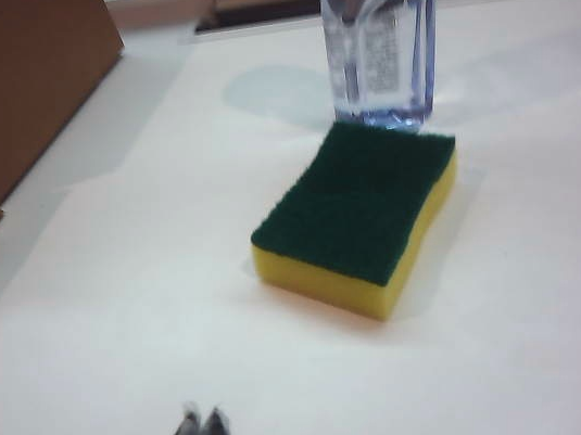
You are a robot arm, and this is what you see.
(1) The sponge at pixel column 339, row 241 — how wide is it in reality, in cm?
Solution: 6.8 cm
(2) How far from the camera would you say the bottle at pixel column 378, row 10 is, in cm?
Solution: 25.8 cm
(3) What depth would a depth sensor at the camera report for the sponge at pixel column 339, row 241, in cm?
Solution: 22.7 cm
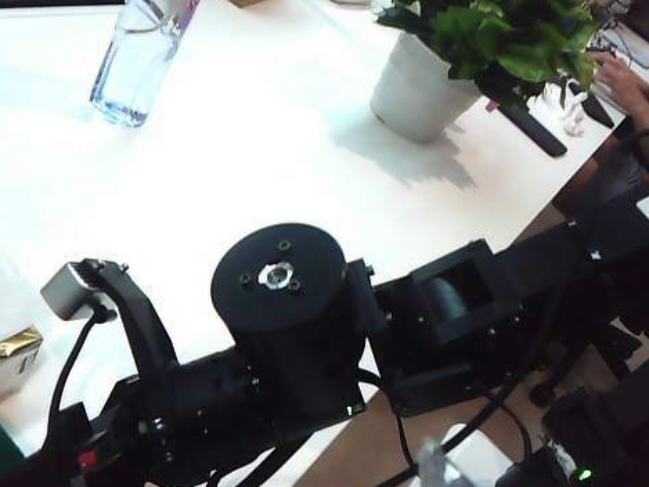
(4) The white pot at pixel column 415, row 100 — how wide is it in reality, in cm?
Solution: 12.3 cm
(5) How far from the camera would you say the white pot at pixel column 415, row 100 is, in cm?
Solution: 88.2 cm
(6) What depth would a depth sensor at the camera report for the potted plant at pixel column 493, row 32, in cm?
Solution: 76.6 cm
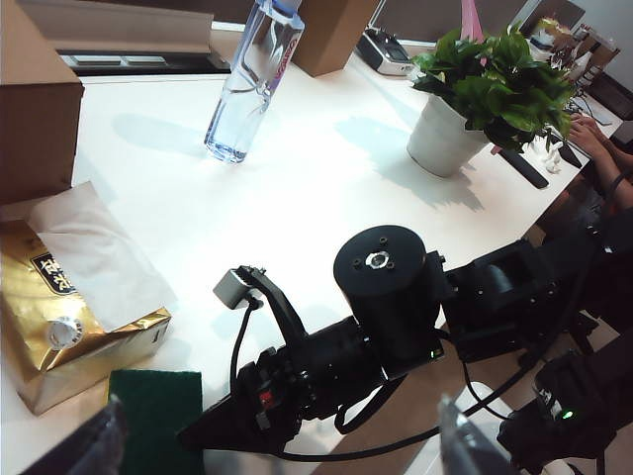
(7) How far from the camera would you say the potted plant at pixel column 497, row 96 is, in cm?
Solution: 75.1 cm
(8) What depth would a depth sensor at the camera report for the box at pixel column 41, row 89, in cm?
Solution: 29.8 cm
